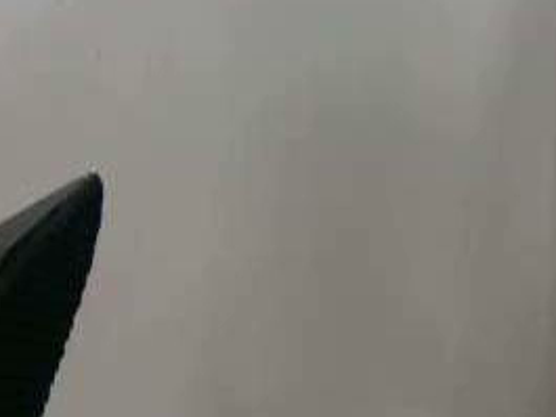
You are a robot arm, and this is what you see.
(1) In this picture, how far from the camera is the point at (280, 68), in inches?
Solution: I'd estimate 17.1 inches.
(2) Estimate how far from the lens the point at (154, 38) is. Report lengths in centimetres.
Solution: 43.0 centimetres.
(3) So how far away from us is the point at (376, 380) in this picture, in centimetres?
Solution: About 48.1 centimetres.
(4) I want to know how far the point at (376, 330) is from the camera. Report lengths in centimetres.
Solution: I'd say 47.3 centimetres.
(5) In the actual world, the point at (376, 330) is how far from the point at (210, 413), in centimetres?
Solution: I'd say 12.5 centimetres.
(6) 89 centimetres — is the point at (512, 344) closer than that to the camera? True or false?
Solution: true
